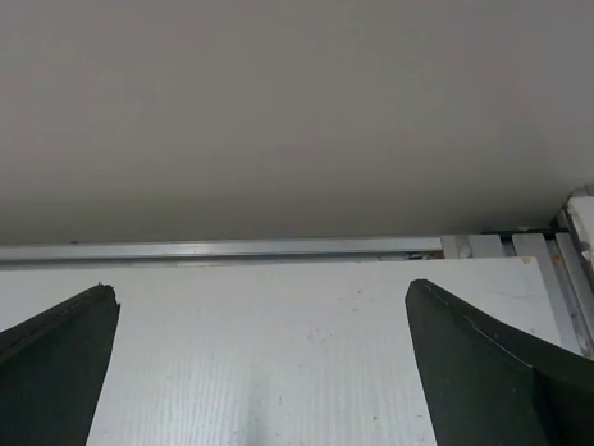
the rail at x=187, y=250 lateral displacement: 2.2in to the left
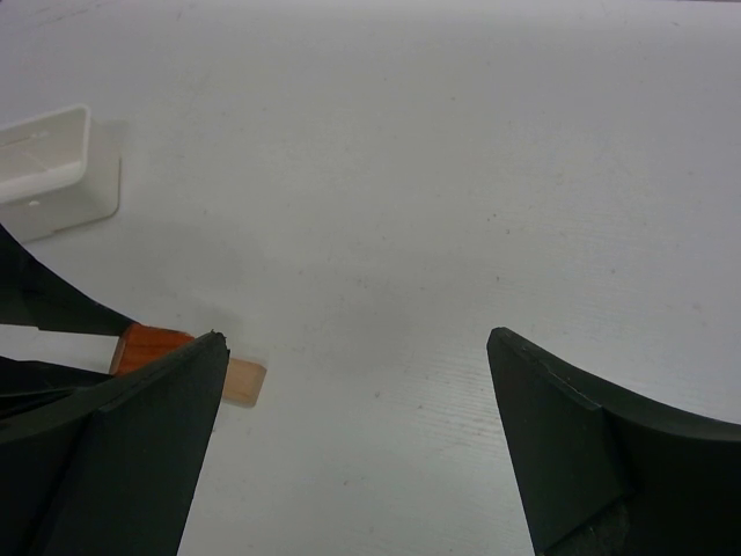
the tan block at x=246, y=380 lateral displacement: 3.5in to the left
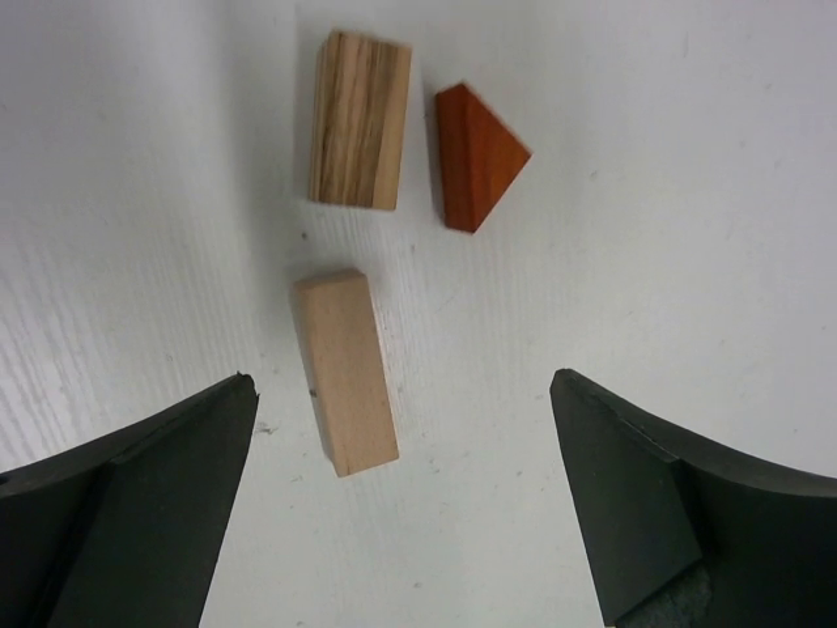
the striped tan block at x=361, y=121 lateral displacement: 0.6in to the left
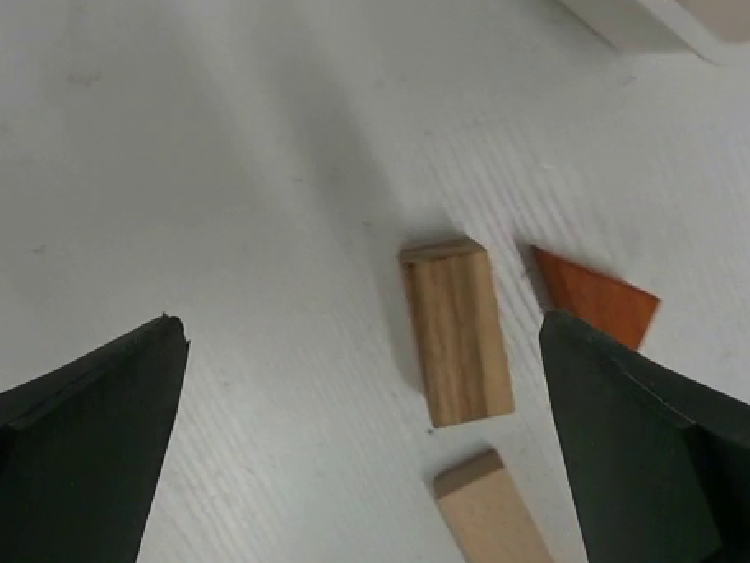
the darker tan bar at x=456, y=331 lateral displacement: 1.2in to the right
